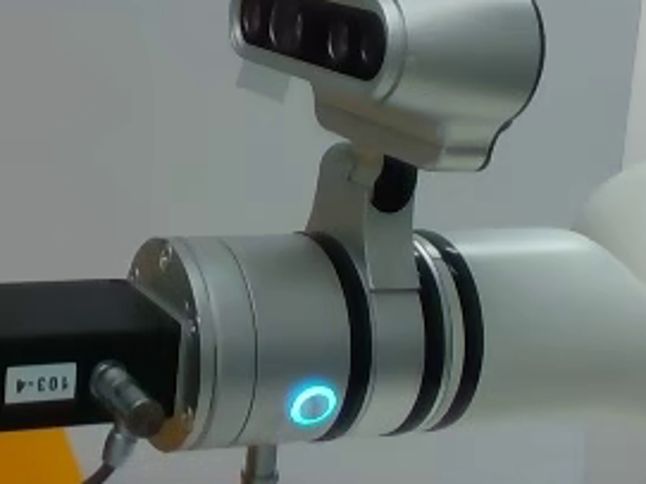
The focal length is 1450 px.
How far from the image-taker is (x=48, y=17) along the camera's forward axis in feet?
2.770

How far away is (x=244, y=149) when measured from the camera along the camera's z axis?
83.6 cm

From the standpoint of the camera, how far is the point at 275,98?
0.830m

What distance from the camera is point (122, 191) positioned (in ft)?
2.780

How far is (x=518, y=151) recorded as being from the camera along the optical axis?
0.814m

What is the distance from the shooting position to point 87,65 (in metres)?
0.844

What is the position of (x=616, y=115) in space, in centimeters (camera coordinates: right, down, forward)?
(15.7, -6.9, 80.3)

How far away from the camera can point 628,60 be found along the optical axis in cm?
80.0

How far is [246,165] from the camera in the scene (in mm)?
836

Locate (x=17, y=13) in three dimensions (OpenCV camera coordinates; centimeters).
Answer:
(-18.0, -13.6, 84.6)

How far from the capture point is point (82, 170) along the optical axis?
2.787ft

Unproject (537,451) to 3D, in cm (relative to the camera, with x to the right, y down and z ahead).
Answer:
(11.8, 11.6, 82.4)
